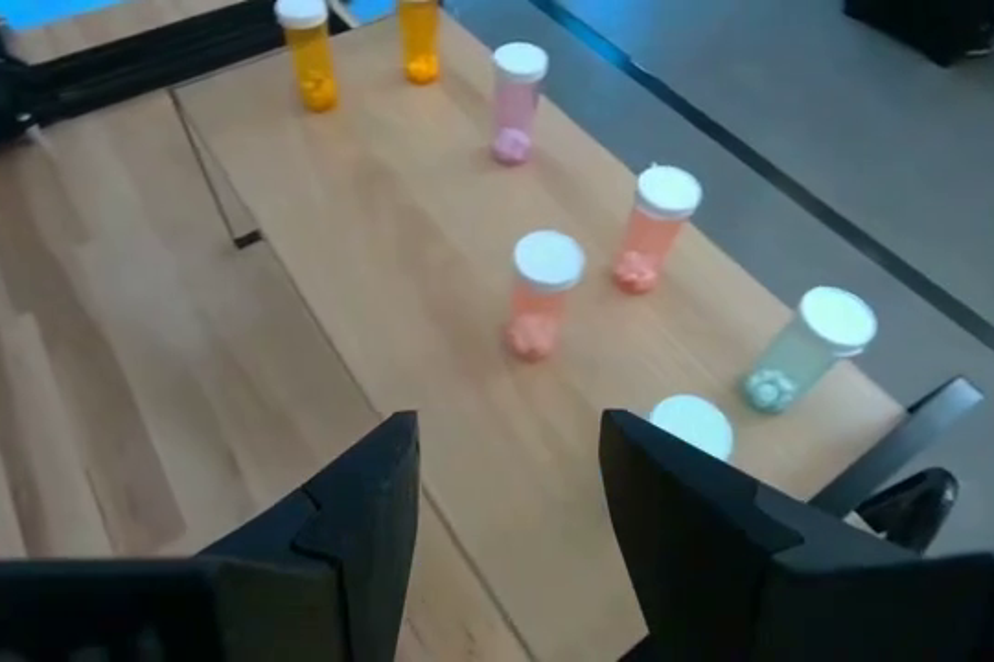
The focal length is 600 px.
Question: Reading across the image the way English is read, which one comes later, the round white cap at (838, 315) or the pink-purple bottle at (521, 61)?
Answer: the round white cap

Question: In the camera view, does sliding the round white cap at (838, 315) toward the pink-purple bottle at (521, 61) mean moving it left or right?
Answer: left

